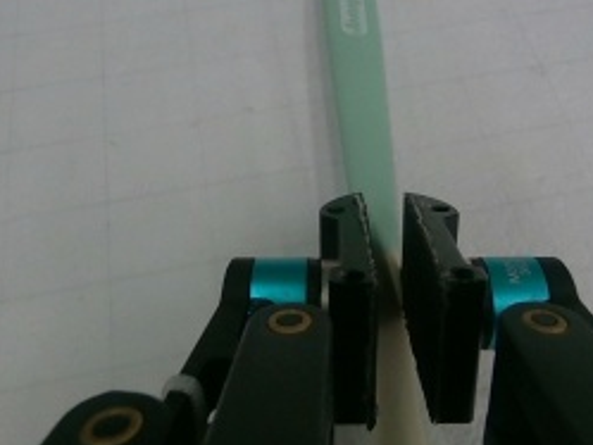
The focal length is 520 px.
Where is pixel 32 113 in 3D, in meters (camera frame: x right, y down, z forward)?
(-0.069, -0.029, 0.139)

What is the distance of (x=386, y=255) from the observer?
0.333ft

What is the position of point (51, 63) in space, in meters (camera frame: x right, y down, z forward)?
(-0.067, -0.044, 0.146)

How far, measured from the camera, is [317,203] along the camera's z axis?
0.411ft

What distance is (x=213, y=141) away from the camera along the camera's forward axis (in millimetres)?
134

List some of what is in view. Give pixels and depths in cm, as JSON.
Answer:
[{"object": "cream blade", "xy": [403, 436], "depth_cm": 8.7}]

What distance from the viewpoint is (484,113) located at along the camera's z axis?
0.134 meters

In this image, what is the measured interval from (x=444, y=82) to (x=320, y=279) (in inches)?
3.33

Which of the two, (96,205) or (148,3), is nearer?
(96,205)

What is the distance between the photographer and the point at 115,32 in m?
0.150

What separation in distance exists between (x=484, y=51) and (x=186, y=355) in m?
0.113

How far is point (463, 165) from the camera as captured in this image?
0.419 feet

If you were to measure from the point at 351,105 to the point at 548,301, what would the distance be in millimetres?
77

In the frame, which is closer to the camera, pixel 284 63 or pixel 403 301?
pixel 403 301

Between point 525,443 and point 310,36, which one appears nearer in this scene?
point 525,443

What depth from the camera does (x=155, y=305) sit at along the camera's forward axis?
0.116m

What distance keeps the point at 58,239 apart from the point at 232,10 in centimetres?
8.1

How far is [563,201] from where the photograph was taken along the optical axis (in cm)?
12.3
